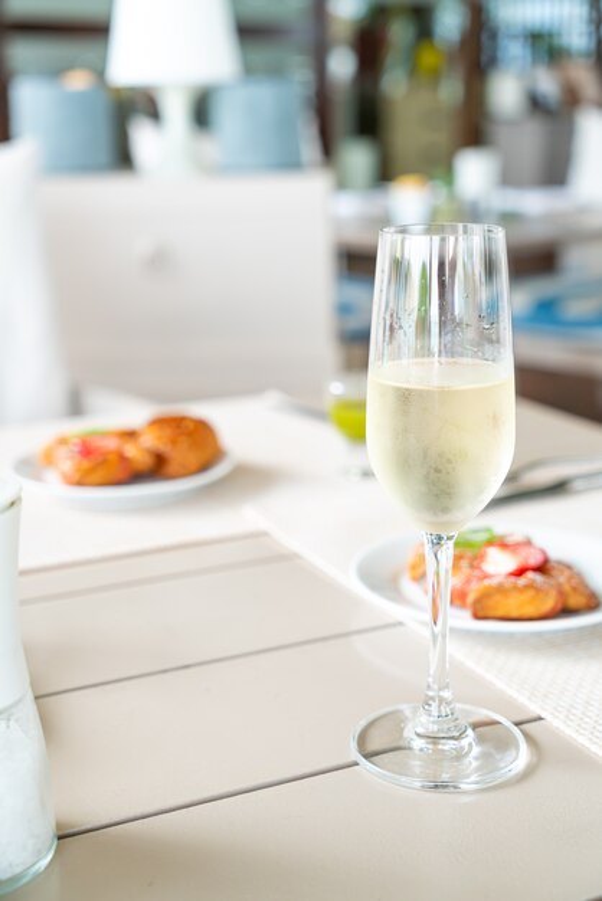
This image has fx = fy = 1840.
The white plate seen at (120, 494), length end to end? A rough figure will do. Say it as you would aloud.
thirteen centimetres
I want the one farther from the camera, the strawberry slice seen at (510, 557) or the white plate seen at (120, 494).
the white plate
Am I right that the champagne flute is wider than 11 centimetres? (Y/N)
N
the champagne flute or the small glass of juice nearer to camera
the champagne flute
